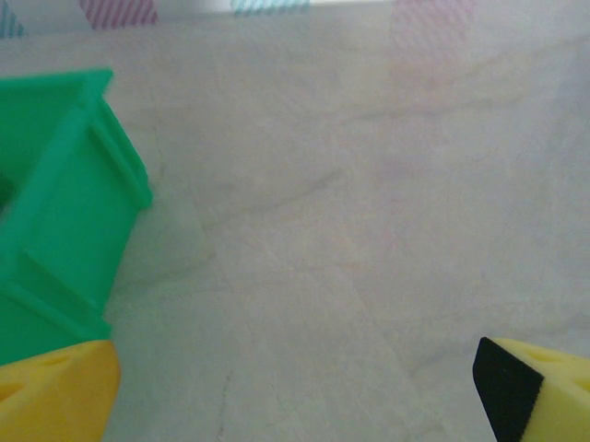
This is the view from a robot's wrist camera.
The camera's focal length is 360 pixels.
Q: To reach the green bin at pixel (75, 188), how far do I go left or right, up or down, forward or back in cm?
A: Left: 10 centimeters, then up: 1 centimeter, then forward: 9 centimeters
